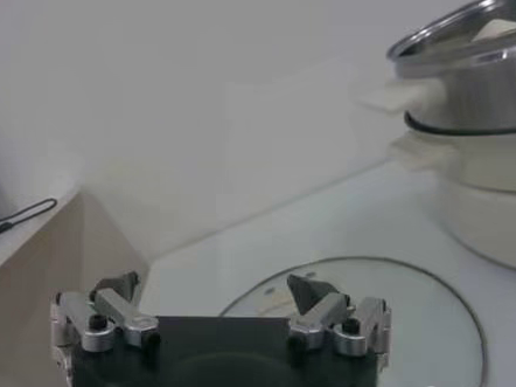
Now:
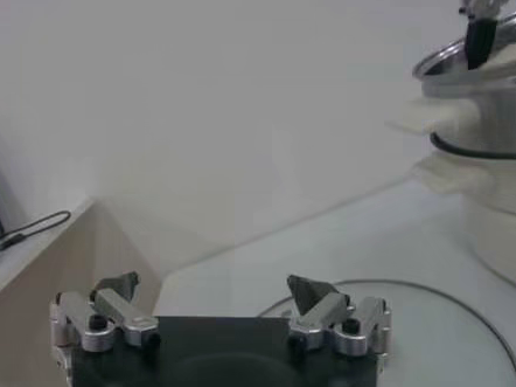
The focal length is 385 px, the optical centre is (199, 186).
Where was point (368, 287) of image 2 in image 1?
[351, 265]
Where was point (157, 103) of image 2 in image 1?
[140, 90]
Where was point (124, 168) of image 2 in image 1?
[109, 156]
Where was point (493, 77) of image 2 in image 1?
[459, 57]
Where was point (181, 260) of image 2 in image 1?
[168, 245]
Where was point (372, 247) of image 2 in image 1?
[352, 226]
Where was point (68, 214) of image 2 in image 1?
[54, 201]
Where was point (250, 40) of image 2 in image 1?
[231, 25]
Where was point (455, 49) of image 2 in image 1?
[428, 32]
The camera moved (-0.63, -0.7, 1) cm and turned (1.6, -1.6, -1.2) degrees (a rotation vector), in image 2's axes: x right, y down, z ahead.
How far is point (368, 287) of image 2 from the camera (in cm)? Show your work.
Match in image 1: (351, 265)
Lens distortion: small
Corrected for the turn = (351, 265) rotated by (-1.6, 1.6, 1.2) degrees = (363, 281)
Parallax in y = 281 - 287 = -6 px, too small to triangulate
Depth by eye ≈ 45.5 cm
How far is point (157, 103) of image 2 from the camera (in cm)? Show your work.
Match in image 1: (140, 90)
Lens distortion: small
Corrected for the turn = (140, 90) rotated by (-1.6, 1.6, 1.2) degrees = (153, 101)
Parallax in x = 153 - 157 = -4 px, too small to triangulate
Depth by eye ≈ 68.1 cm
